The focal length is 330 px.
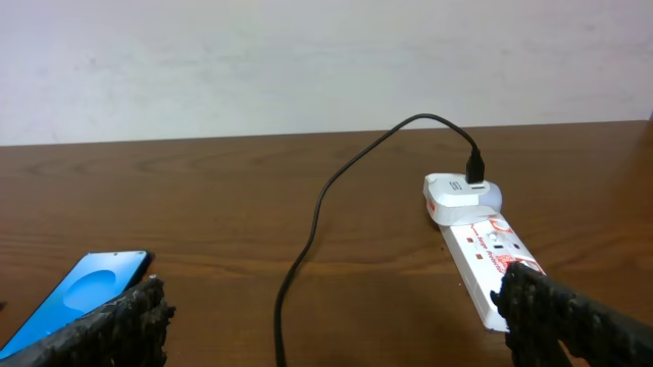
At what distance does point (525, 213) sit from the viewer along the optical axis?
38.7cm

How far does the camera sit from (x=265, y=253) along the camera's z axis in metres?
0.36

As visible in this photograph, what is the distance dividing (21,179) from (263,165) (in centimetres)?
39.5

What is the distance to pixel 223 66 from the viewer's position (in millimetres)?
570

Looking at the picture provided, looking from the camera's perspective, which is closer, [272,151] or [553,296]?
[553,296]

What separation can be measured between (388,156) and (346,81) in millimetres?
156

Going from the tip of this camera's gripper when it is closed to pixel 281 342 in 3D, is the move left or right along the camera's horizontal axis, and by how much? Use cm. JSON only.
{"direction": "left", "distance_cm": 3.4}

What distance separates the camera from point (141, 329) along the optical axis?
8.2cm

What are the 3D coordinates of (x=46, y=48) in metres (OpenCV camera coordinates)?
(-0.476, -0.230, 0.564)

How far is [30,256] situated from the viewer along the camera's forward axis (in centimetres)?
37.3

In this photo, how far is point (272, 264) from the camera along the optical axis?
0.34m

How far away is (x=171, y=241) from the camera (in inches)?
15.01

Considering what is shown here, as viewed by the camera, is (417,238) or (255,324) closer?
(255,324)

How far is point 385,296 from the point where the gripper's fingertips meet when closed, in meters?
0.22

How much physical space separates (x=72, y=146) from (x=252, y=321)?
58.8cm

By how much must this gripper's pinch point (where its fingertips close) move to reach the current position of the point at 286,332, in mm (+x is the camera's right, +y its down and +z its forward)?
(-30, 90, 178)

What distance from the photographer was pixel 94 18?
0.54 meters

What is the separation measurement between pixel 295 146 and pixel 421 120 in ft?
0.78

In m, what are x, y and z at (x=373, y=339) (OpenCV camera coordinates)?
(0.041, 0.126, 0.263)

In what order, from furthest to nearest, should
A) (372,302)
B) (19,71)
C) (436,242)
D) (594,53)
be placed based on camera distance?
1. (19,71)
2. (594,53)
3. (436,242)
4. (372,302)

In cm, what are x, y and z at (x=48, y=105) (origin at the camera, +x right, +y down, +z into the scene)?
(-51.6, -14.4, 61.6)

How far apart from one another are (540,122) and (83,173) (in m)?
0.80

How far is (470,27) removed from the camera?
20.70 inches

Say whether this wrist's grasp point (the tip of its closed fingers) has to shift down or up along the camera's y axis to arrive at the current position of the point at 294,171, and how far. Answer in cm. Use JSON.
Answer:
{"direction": "up", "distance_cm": 5.0}

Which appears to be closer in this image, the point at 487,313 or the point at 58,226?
the point at 487,313

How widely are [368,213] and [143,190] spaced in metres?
0.33

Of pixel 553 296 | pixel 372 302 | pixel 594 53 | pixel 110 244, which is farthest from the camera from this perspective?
pixel 594 53
